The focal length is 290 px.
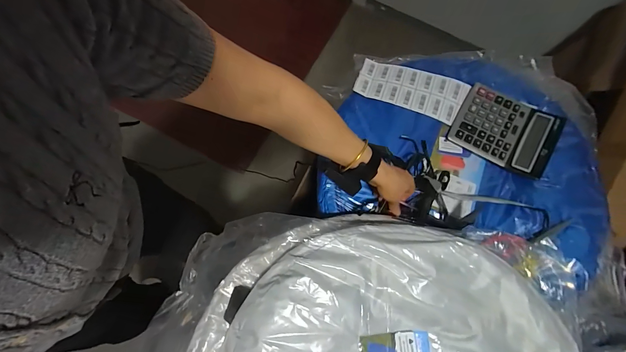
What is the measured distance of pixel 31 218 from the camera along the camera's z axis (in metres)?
0.174

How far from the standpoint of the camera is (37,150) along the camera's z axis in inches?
6.63

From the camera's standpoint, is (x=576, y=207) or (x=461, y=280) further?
(x=576, y=207)

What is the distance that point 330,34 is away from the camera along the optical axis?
172.1cm

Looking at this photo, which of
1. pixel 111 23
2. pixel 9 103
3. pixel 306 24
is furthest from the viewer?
pixel 306 24

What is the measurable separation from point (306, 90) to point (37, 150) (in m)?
0.256

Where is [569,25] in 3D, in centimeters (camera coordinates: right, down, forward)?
(108.0, -63.5, 120.2)

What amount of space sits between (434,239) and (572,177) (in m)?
0.339

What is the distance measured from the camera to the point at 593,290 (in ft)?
1.764

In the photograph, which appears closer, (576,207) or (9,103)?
(9,103)

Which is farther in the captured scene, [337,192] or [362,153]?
[337,192]

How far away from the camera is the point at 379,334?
44.4 cm

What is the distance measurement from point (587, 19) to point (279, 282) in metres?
1.594

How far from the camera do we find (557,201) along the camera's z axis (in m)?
0.549

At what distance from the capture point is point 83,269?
222 mm

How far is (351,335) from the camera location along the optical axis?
438 mm

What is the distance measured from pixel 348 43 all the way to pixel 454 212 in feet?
4.441

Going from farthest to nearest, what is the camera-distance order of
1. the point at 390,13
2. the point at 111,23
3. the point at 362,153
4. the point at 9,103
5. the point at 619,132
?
1. the point at 390,13
2. the point at 619,132
3. the point at 362,153
4. the point at 111,23
5. the point at 9,103

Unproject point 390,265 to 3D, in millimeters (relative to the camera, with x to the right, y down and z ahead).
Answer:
(124, 142, 454)

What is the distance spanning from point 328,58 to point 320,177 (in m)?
1.273

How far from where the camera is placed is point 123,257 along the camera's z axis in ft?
1.116

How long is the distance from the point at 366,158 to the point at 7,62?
37.1 centimetres

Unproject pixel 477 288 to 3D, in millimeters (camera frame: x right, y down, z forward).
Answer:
(261, 179, 452)
